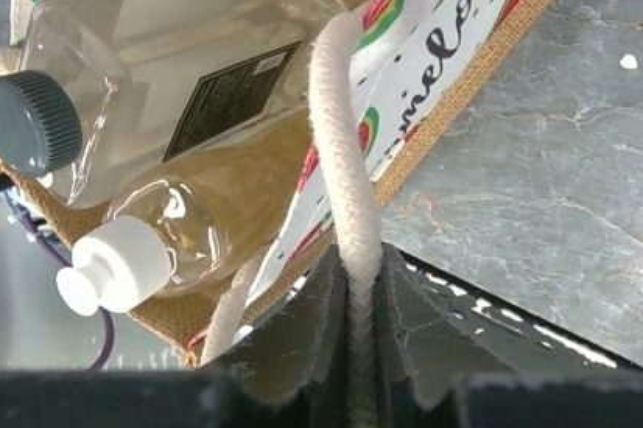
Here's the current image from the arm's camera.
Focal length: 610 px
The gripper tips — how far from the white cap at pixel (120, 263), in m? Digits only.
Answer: 0.100
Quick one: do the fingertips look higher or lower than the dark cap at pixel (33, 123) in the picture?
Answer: lower
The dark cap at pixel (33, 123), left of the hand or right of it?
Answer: left
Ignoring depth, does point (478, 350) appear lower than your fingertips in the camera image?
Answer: yes
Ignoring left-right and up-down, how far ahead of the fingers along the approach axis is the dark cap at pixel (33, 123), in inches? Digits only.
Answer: 2.4
